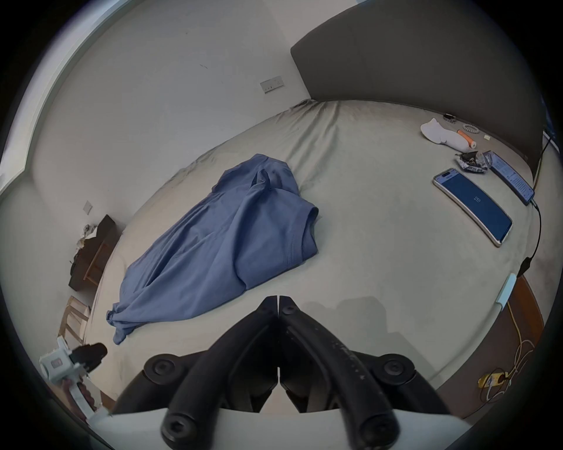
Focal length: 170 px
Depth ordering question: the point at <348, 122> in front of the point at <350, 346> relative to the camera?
no
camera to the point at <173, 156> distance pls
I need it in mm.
around 1116 mm
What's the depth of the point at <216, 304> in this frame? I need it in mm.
around 211 mm
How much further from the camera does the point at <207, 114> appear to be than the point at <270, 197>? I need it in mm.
around 728 mm
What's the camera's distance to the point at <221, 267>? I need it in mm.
around 217 mm
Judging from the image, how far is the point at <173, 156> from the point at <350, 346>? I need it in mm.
around 1545 mm
